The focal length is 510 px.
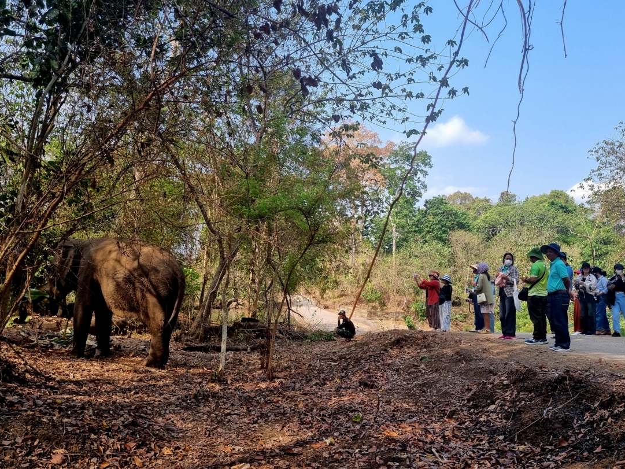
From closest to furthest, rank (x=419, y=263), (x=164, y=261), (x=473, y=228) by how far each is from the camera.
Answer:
(x=164, y=261) < (x=419, y=263) < (x=473, y=228)

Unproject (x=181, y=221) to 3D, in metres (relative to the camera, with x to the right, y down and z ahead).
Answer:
(-1.89, -0.19, 7.29)

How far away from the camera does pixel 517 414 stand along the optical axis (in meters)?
5.63

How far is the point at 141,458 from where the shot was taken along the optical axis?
15.3 feet

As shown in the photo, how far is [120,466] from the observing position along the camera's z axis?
14.6 feet

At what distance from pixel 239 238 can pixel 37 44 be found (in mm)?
4555

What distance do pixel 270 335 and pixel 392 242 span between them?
85.7 ft

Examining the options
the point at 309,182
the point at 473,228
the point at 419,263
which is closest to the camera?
the point at 309,182

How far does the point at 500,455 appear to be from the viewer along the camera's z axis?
4809 millimetres

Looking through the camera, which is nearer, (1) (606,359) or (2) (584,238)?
(1) (606,359)

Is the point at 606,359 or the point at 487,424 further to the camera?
the point at 606,359

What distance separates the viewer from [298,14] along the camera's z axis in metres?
6.05

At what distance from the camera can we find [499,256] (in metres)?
25.0

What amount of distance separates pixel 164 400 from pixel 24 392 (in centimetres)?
178

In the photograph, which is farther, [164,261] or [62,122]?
[164,261]

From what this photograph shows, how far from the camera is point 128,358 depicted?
28.6ft

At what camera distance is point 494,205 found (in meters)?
43.1

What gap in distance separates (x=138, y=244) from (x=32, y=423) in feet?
12.6

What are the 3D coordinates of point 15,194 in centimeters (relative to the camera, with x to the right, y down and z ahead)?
(-310, -42, 531)

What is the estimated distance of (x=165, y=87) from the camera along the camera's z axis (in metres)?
4.28

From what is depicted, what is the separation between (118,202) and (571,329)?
15.5m

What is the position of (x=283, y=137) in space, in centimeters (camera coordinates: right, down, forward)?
(-64, -214, 1113)

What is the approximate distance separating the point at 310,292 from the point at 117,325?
859 cm
